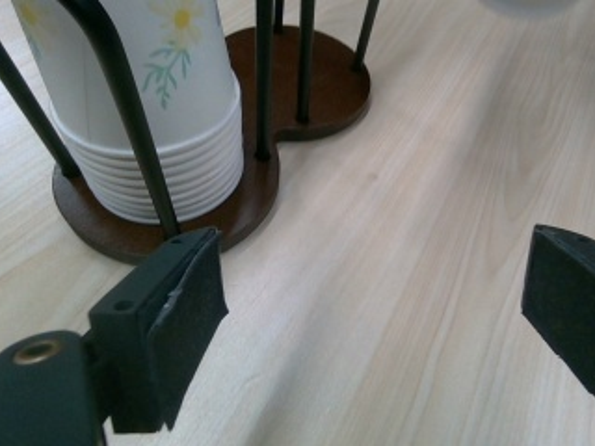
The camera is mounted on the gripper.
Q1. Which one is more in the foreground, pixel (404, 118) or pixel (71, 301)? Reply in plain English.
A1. Going with pixel (71, 301).

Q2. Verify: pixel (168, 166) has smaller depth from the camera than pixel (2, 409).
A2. No.

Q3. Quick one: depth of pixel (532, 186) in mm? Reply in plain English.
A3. Around 234 millimeters.

